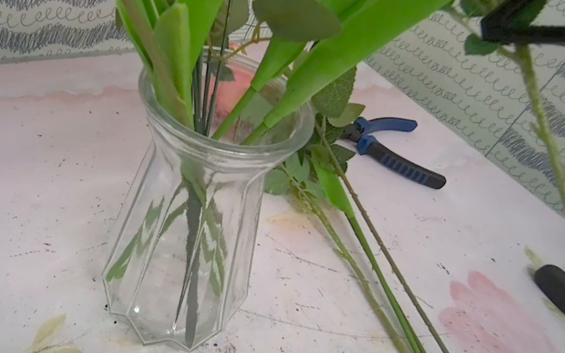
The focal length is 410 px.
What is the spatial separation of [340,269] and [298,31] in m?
0.26

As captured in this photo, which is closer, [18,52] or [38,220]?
[38,220]

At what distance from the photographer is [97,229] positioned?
33.4cm

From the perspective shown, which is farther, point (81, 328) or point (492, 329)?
point (492, 329)

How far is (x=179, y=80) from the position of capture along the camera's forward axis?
17.2 cm

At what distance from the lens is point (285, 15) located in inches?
8.23

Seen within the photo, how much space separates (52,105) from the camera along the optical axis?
1.377 ft

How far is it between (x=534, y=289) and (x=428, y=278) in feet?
0.41

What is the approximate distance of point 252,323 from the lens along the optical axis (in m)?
0.33

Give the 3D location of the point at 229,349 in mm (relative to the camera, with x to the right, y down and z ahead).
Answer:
(-42, 124, 310)

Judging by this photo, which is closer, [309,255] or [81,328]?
[81,328]

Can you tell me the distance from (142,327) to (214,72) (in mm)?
166

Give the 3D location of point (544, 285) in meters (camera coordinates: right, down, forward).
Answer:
(0.260, 0.107, 0.500)

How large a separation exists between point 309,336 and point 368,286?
0.295ft

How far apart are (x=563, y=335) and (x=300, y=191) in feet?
0.91

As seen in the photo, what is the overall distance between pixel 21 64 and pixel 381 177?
1.515 feet

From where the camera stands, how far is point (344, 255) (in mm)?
427

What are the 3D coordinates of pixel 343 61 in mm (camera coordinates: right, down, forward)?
(26, -51, 211)

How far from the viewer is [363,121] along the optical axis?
590 millimetres

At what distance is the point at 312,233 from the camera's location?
0.43 m

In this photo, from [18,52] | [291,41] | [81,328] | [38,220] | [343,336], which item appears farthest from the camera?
[18,52]

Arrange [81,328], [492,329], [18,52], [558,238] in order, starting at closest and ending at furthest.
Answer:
[81,328]
[492,329]
[18,52]
[558,238]

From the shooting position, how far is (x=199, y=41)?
19.5 centimetres
